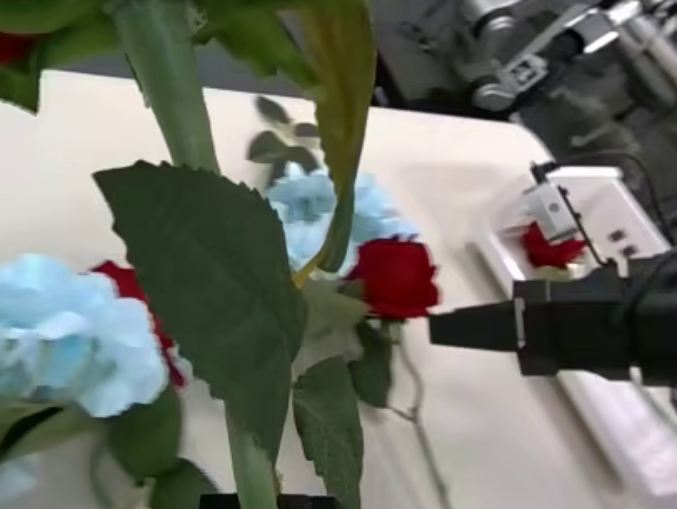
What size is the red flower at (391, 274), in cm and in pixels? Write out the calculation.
Actual span: about 6.3 cm
Edges: (386, 240), (399, 319)
Span in pixels = sqrt((399 - 386)^2 + (319 - 240)^2) = 80 px
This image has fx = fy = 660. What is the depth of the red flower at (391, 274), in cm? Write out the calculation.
Distance from the camera = focal length * actual span / span in pixels = 660 * 6.3 / 80 = 52.0 cm
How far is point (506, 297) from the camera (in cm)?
77.1
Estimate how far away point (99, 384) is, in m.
0.328
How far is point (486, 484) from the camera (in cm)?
56.8
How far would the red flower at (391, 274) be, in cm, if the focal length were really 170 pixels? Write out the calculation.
Distance from the camera = focal length * actual span / span in pixels = 170 * 6.3 / 80 = 13.4 cm
